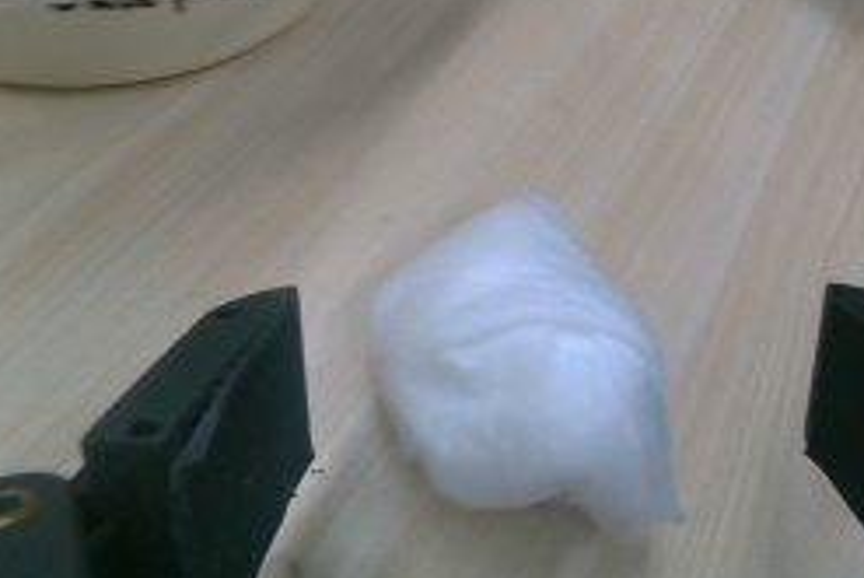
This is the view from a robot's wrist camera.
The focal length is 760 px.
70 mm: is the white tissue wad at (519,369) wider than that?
no
